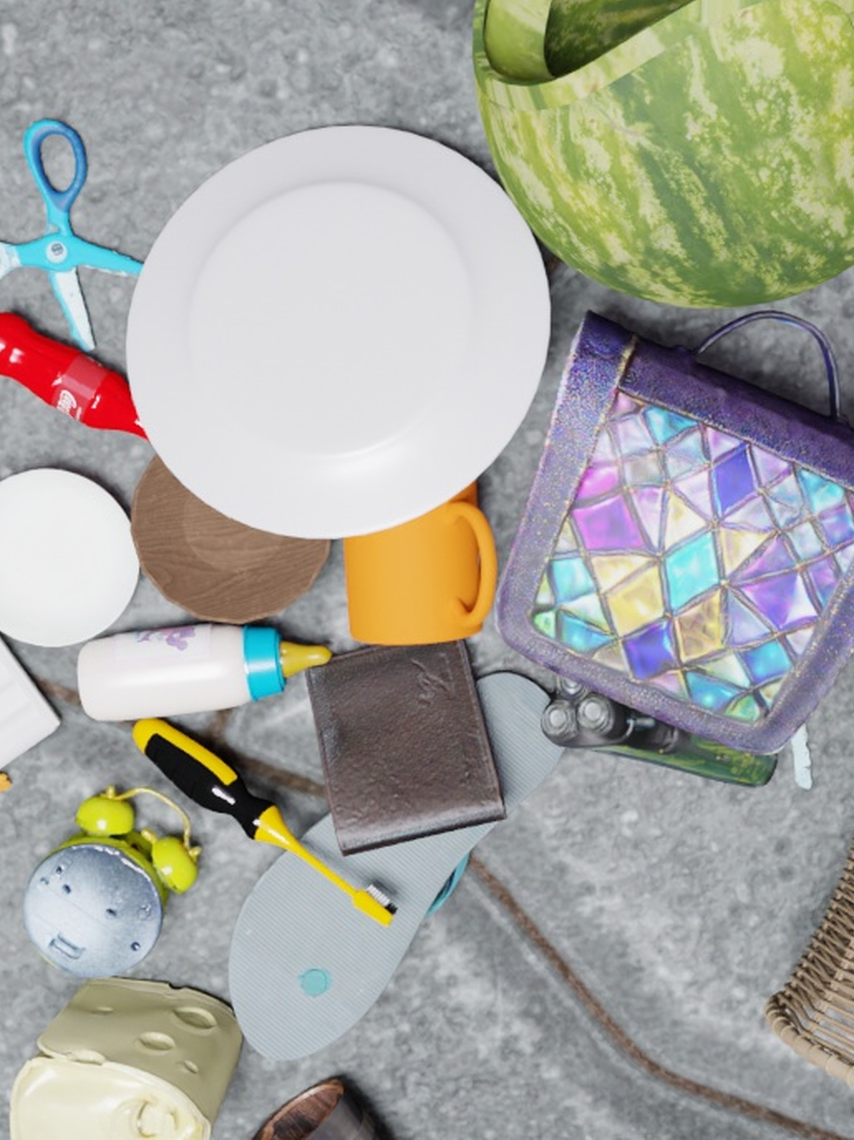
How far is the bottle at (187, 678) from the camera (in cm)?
89.4
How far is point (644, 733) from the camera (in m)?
0.87
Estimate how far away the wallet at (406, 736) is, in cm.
88.7
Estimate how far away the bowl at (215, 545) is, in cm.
89.2
